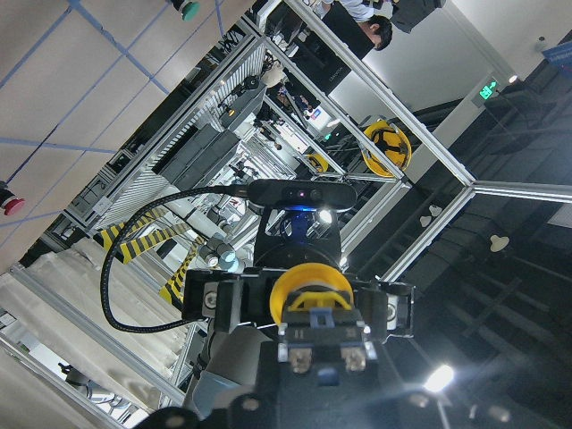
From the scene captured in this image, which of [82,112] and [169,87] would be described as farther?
[169,87]

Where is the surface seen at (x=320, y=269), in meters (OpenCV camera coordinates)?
(0.015, 0.025, 0.192)

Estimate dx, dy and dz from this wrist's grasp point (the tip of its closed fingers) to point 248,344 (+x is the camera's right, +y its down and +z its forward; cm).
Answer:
(-5.2, 6.9, 24.9)

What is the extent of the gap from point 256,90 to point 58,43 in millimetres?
1866

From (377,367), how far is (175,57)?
1.083 m

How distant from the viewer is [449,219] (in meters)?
1.334

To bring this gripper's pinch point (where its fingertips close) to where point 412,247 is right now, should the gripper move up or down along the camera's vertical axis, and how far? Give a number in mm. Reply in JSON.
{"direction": "down", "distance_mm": 43}

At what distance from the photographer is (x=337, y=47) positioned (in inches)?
50.04

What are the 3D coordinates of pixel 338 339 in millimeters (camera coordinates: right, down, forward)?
(16, 40, 136)

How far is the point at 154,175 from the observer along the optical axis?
2149 mm

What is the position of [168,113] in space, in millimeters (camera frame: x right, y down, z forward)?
(-539, -460, 1865)

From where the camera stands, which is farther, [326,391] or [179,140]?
[179,140]

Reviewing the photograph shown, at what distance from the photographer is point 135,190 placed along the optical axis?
2.044m

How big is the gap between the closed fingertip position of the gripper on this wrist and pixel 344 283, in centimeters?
4.1

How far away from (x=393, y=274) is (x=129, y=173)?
1.213 m

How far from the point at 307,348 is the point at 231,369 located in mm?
301

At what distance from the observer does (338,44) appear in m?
1.269

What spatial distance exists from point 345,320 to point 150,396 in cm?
222.9

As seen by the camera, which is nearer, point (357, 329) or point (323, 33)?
point (357, 329)

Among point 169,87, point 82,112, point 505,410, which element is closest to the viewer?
point 505,410

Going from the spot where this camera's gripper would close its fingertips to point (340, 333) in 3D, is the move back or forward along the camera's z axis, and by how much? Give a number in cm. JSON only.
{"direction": "back", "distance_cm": 2.2}

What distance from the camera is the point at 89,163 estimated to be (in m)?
1.141

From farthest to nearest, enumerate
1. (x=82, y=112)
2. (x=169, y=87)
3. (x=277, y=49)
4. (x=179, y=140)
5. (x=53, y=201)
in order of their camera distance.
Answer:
(x=179, y=140) → (x=277, y=49) → (x=169, y=87) → (x=53, y=201) → (x=82, y=112)

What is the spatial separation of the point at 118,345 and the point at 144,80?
0.851m

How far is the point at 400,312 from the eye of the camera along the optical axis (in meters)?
0.221

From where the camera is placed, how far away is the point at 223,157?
2135mm

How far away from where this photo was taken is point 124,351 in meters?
1.359
